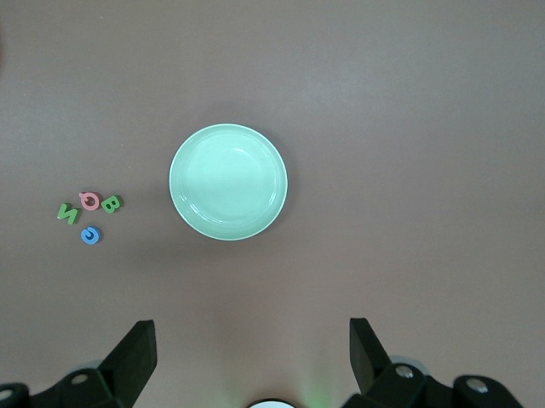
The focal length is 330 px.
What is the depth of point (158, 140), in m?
0.562
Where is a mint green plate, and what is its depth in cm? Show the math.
Location: (227, 170)
Endpoints: (169, 182), (287, 182)
Size in the image = 287 − 169 = 118 px
True size ≈ 19.7 cm
Depth = focal length × true size ÷ size in the image = 330 × 19.7 ÷ 118 = 55.1 cm
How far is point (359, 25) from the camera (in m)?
0.522
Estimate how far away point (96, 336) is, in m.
0.644
